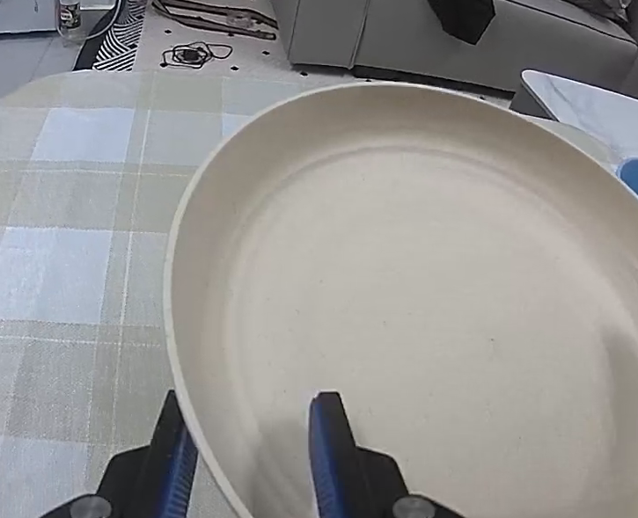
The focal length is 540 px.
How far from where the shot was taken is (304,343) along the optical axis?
175 millimetres

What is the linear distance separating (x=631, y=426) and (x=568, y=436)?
3.7 cm

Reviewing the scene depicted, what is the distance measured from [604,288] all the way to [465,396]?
0.098 m

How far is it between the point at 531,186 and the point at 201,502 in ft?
0.836

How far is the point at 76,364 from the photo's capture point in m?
0.338

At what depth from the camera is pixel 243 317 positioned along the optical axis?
169mm

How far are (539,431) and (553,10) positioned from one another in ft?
7.040

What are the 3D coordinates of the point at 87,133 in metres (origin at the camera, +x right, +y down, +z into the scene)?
(-0.244, -0.137, 0.527)

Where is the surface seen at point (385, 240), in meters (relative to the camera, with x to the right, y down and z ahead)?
(0.026, -0.007, 0.207)

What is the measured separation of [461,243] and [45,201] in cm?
38.2

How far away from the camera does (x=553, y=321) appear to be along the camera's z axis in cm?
21.3

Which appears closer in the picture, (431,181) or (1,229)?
(431,181)

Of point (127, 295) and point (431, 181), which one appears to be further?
point (127, 295)

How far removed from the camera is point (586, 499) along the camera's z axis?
0.585 ft

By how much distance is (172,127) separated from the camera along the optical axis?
22.27 inches

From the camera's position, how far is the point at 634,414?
0.659 feet

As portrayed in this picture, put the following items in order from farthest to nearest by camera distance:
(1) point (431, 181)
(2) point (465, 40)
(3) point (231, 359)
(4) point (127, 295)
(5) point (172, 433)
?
1. (2) point (465, 40)
2. (4) point (127, 295)
3. (1) point (431, 181)
4. (3) point (231, 359)
5. (5) point (172, 433)

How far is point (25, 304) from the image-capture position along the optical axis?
359 millimetres

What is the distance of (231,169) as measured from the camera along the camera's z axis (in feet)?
0.602

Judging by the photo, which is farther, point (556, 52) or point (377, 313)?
point (556, 52)

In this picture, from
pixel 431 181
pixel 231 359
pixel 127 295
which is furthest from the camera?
pixel 127 295

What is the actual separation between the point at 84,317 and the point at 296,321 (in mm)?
251

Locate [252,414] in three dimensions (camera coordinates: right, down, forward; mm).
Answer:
(-19, 45, 152)
